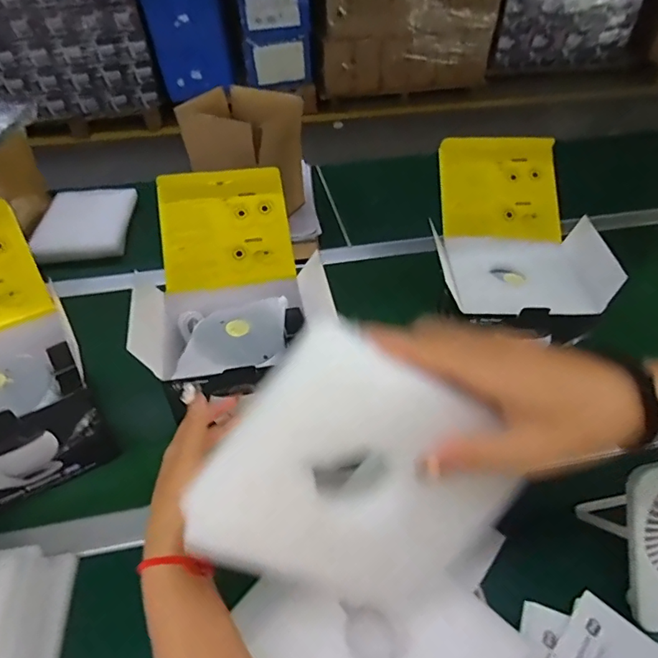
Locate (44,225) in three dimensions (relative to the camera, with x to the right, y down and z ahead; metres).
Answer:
(-0.522, -0.190, 0.916)

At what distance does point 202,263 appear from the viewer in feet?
2.135

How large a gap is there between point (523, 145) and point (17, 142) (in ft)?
2.895

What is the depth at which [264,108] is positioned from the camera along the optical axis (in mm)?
911

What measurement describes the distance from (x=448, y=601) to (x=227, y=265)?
0.454 meters

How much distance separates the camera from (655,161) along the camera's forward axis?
1.201 meters

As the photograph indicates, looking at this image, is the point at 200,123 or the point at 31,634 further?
the point at 200,123

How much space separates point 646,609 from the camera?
1.541 ft

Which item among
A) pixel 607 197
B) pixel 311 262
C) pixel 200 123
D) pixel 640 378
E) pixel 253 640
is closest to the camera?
pixel 640 378

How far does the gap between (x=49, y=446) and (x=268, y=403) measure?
38.6 centimetres

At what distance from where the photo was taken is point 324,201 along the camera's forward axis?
40.38 inches

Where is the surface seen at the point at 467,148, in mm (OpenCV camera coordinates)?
(206, -268, 738)

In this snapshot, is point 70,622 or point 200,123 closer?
point 70,622

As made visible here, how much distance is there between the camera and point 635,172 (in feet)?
4.118

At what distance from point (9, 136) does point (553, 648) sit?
3.548 ft

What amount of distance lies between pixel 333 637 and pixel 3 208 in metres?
0.611

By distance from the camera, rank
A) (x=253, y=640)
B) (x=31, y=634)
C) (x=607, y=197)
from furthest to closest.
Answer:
1. (x=607, y=197)
2. (x=31, y=634)
3. (x=253, y=640)

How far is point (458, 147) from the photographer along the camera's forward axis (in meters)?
0.736

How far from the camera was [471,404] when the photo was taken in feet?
0.892

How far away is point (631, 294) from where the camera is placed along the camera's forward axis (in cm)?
129.1

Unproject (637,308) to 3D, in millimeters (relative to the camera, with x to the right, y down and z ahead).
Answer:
(805, -54, 1301)

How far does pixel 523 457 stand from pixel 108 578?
45.7 centimetres

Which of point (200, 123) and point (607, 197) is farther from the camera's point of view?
point (607, 197)
